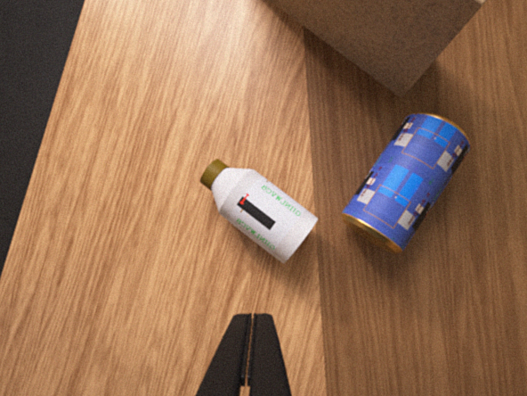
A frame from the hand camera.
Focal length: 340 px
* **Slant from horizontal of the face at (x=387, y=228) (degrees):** 6
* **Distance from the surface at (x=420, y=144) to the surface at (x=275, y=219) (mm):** 144
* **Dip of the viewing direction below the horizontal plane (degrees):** 83
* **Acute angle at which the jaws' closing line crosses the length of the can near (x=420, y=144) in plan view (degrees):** 55
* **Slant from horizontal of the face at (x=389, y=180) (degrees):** 32
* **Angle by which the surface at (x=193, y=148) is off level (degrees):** 0
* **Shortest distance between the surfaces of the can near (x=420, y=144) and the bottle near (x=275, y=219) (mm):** 23
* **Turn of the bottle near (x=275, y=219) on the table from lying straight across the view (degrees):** 38
